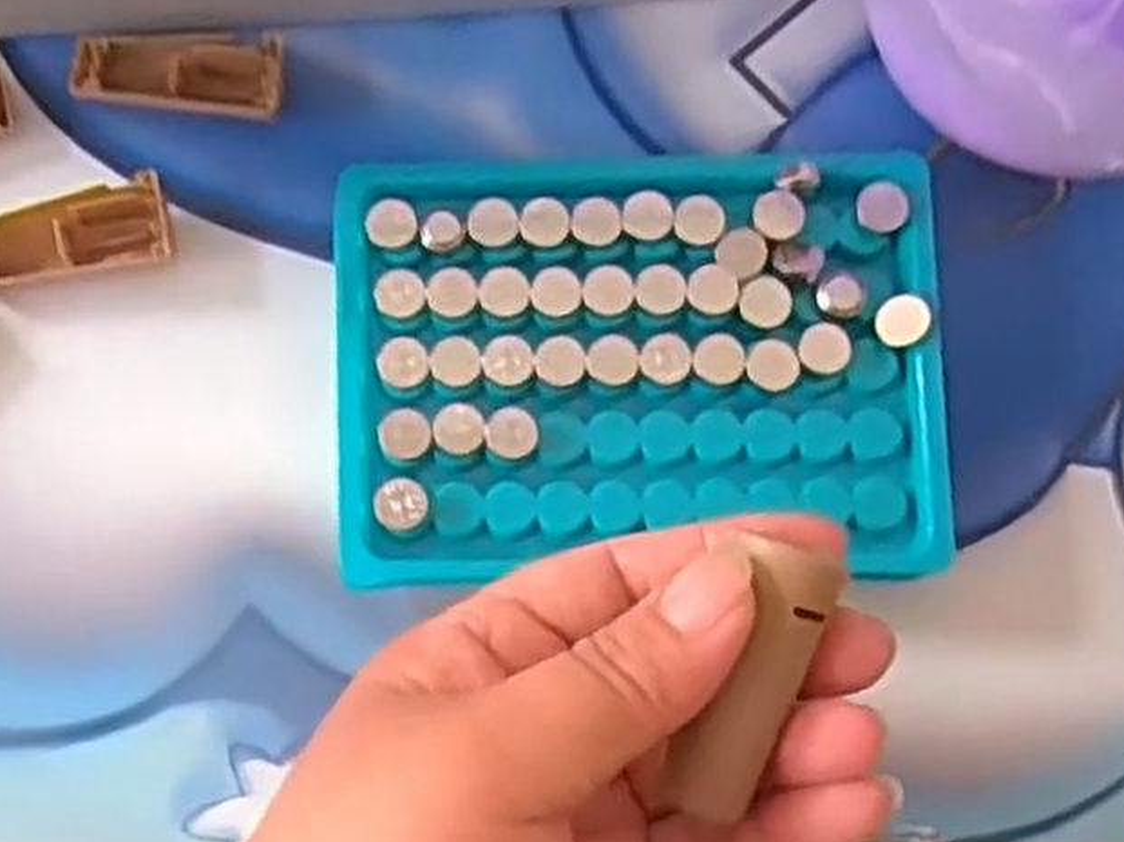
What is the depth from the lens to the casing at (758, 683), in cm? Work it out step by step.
Edge pixels: (793, 546), (708, 823)
Real size parallel to the image plane ≈ 5.0 cm
Apparent size = √((793 − 708)² + (823 − 546)²) = 290 px
Focal length ≈ 1280 px
Distance from the camera = focal length × real size ÷ apparent size = 1280 × 5.0 ÷ 290 = 22.1 cm
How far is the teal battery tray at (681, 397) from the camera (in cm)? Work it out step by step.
Edge pixels: (334, 361), (944, 361)
Real size parallel to the image plane ≈ 13.9 cm
Apparent size = 944 − 334 = 610 px
Distance from the camera = focal length × real size ÷ apparent size = 1280 × 13.9 ÷ 610 = 29.2 cm
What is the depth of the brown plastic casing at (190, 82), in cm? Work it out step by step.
Edge pixels: (69, 74), (283, 79)
Real size parallel to the image plane ≈ 5.2 cm
Apparent size = √((283 − 69)² + (79 − 74)²) = 214 px
Distance from the camera = focal length × real size ÷ apparent size = 1280 × 5.2 ÷ 214 = 31.1 cm
